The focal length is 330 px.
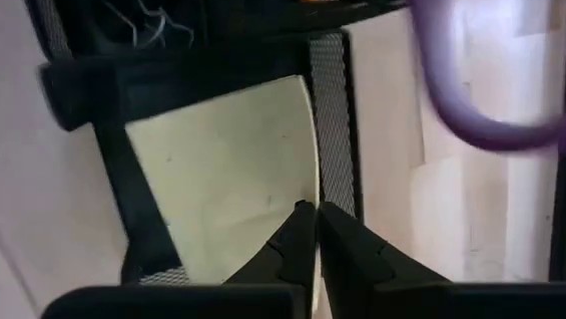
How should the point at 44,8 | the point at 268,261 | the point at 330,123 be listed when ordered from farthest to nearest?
the point at 330,123 → the point at 44,8 → the point at 268,261

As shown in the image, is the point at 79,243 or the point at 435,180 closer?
the point at 79,243

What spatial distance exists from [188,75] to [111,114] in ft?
0.14

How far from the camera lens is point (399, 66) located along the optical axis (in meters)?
0.20

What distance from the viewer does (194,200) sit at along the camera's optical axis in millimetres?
153

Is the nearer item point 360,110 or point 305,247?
point 305,247

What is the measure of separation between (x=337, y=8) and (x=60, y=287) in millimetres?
207

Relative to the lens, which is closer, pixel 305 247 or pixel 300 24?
pixel 305 247

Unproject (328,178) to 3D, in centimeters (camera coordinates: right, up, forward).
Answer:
(2.8, -1.1, 20.0)

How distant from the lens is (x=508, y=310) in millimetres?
35

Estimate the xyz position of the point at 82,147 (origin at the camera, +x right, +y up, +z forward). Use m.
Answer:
(-0.096, 0.006, 0.159)

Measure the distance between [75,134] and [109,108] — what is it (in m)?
0.02

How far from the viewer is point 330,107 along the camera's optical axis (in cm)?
18.9

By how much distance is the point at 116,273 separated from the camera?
17.7 cm

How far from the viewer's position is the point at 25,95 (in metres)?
0.15

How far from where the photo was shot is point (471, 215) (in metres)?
0.27

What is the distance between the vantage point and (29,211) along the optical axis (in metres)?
0.16

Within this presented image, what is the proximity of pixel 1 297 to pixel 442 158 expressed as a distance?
27.9 cm

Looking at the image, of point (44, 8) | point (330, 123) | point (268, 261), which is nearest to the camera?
point (268, 261)

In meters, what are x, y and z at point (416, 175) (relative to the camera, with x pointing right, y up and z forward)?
(0.097, -0.011, 0.234)

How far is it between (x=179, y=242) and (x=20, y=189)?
0.256 feet

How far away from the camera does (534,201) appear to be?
0.942ft

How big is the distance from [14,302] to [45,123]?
93 mm
